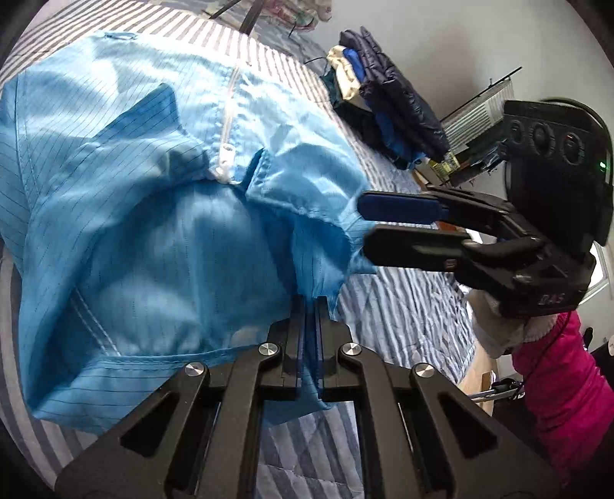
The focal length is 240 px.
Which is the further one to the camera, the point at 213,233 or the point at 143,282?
the point at 213,233

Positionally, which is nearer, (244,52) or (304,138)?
(304,138)

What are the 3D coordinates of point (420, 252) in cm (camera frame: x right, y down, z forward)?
(4.3, 0.4, 8.3)

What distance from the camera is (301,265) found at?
0.128m

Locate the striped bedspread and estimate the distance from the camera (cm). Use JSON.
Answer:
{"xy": [403, 307], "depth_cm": 26.3}

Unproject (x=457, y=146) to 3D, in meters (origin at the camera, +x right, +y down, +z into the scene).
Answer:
(1.579, -1.019, 1.977)

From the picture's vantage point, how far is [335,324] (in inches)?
3.80

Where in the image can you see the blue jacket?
[127, 214]

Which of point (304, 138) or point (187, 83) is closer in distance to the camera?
point (187, 83)

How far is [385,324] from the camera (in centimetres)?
22.6

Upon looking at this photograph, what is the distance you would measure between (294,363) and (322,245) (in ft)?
0.231

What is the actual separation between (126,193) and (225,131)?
0.085 meters

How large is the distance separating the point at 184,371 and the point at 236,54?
1.432 ft

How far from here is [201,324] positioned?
0.326ft

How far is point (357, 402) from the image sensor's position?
6.3 centimetres

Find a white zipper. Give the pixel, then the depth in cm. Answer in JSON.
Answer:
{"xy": [226, 127], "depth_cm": 14.2}

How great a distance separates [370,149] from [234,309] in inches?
17.57

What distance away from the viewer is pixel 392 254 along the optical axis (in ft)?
0.282

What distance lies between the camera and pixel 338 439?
0.420ft

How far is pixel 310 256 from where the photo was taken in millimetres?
126
